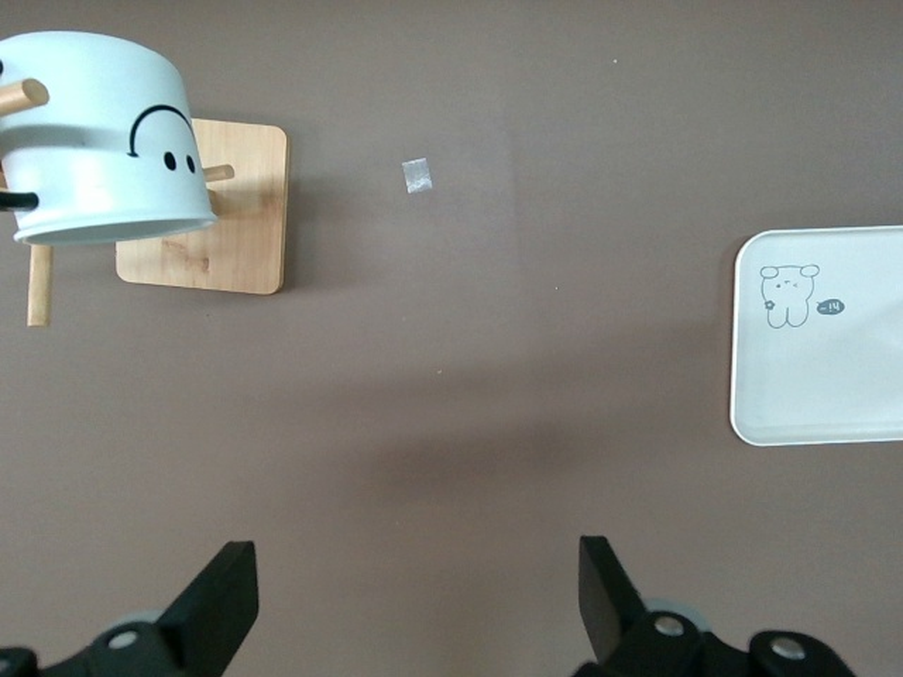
Prompt: If I tell someone to run a cable straight from the camera to one object, which needs less cable, the wooden peg near (x=23, y=95) or the small pale scrap near (x=418, y=179)?
Response: the wooden peg

Prompt: Starting at the wooden peg near (x=23, y=95) and applying the offset to the small pale scrap near (x=418, y=179) twice, on which side of the small pale scrap near (x=418, y=179) do you land, right or left?
Response: right

Prompt: For a narrow frame that holds only half the photo, left or right, which half should go in so the wooden peg near (x=23, y=95) is excluded?
Response: right

